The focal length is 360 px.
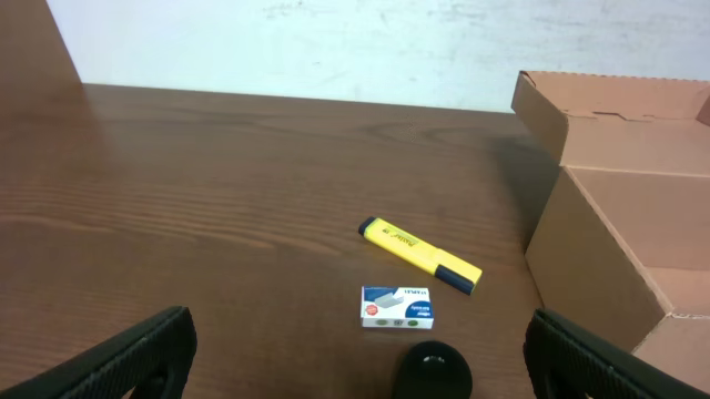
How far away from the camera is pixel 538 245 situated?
306 mm

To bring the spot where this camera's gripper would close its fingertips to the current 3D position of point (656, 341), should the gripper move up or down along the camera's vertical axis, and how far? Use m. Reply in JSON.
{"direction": "down", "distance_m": 0.039}

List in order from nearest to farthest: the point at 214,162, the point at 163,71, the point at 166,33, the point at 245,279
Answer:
the point at 245,279 → the point at 214,162 → the point at 166,33 → the point at 163,71

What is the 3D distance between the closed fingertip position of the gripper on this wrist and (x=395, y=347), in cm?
18.2

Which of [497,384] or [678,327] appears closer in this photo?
[678,327]

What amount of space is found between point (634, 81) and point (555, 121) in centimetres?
14.3

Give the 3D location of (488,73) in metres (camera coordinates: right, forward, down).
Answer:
(0.205, 0.563, -0.199)

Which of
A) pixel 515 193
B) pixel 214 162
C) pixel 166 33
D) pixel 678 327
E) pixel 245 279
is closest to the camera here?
pixel 678 327

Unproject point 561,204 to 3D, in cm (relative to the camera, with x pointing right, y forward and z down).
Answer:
(15.4, 27.1, 0.3)

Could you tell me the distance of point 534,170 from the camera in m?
0.46

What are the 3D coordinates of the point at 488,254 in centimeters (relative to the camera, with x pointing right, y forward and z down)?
(12.2, 33.6, 5.1)

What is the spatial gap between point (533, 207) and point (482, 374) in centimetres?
21.6

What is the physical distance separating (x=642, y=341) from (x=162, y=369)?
222 mm

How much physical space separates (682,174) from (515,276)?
0.483ft

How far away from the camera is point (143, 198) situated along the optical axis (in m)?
0.38

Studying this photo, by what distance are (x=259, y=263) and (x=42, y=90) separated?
1.797ft

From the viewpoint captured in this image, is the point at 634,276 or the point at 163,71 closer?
the point at 634,276

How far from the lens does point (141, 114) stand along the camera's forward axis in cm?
54.8

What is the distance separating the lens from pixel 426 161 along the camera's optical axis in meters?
0.47

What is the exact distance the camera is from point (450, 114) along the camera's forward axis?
0.58 m

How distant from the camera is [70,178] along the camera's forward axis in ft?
1.34

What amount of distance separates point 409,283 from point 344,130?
0.940ft

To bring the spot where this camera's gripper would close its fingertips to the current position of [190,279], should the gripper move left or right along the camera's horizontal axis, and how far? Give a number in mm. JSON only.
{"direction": "left", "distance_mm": 140}

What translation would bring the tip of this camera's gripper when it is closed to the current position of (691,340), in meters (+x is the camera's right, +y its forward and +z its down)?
(0.168, 0.083, 0.037)

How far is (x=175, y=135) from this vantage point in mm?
498

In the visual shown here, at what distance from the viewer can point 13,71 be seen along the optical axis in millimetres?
533

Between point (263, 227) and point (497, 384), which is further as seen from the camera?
point (263, 227)
